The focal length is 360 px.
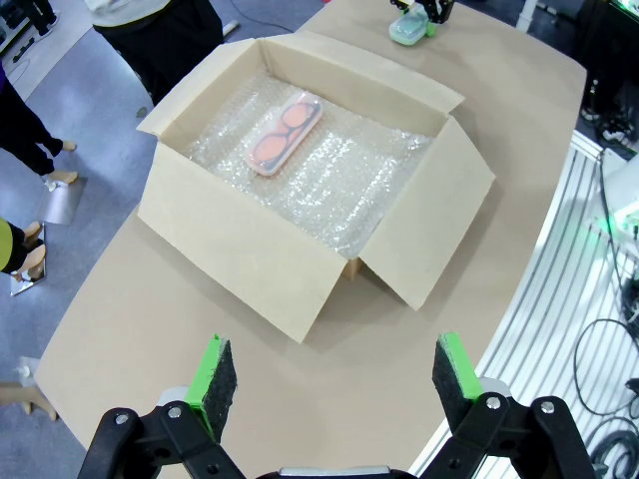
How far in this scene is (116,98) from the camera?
1965 millimetres

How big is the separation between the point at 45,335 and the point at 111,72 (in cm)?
180.3

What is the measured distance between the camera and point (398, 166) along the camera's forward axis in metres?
0.536

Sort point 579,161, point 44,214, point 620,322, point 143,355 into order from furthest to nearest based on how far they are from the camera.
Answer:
point 44,214, point 579,161, point 620,322, point 143,355

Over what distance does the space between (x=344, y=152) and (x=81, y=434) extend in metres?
0.654

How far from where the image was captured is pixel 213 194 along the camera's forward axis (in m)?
0.466

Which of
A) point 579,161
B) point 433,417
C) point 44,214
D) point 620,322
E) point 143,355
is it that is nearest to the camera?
point 433,417

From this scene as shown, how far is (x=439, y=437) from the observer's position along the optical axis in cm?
50.8

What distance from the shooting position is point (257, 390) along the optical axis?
1.531 ft

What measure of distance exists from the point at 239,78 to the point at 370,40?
0.960ft

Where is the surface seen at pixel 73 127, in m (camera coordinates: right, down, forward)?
(-1.647, -0.790, 1.943)

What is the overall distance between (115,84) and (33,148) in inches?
33.45

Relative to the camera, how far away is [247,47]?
0.554 m

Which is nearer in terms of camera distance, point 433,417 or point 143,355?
point 433,417

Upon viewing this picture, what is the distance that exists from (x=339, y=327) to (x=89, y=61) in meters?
2.935

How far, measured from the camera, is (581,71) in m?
0.601

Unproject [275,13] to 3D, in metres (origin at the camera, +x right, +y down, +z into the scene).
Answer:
(-0.293, -1.534, 2.048)

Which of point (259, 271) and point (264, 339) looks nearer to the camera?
point (259, 271)

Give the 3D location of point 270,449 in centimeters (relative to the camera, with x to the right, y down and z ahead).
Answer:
(-6.7, 28.0, 43.8)

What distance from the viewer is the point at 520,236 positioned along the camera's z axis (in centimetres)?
50.1

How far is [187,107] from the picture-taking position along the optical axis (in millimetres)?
524

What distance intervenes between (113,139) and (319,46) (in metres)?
1.791
